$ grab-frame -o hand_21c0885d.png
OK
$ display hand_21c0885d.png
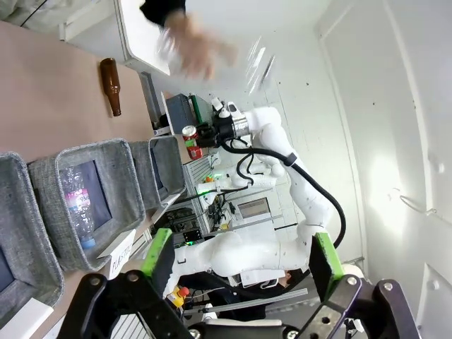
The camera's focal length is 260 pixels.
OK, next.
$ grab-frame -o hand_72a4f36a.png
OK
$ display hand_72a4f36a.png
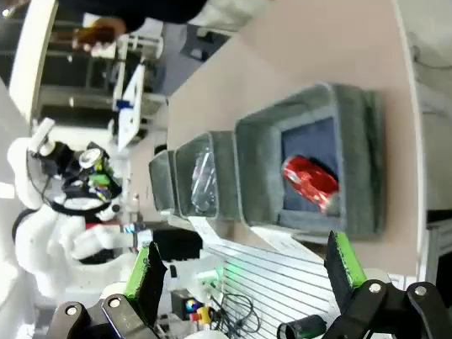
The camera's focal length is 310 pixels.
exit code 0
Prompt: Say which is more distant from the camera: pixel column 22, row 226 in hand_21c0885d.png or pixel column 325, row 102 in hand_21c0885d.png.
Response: Pixel column 325, row 102 in hand_21c0885d.png.

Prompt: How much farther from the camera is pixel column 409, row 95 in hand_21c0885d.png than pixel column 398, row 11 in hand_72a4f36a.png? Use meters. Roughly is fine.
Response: 1.3 metres.

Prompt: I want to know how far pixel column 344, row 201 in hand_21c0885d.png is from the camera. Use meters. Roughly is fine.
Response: About 3.3 metres.

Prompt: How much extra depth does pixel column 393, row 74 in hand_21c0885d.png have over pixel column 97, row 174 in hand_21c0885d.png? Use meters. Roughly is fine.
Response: About 1.2 metres.

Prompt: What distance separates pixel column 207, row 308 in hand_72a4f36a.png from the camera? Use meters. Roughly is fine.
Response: About 1.2 metres.

